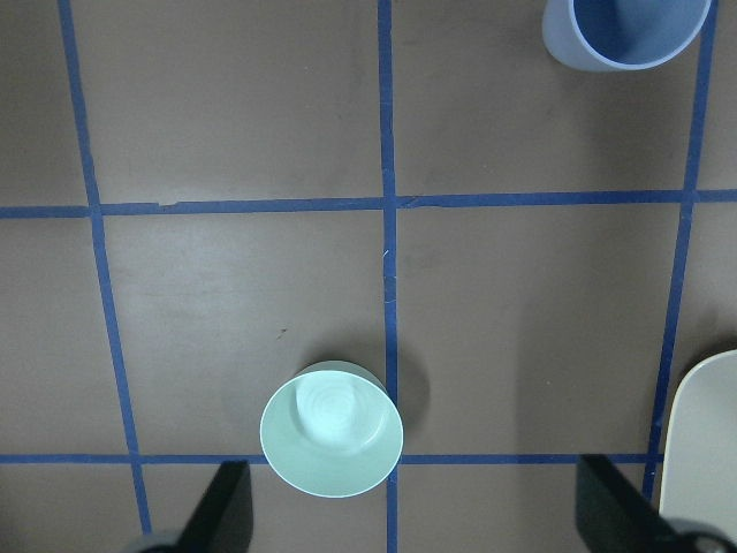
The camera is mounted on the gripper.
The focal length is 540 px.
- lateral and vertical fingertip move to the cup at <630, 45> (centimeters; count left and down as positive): (-17, -19)
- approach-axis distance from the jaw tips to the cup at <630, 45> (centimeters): 23
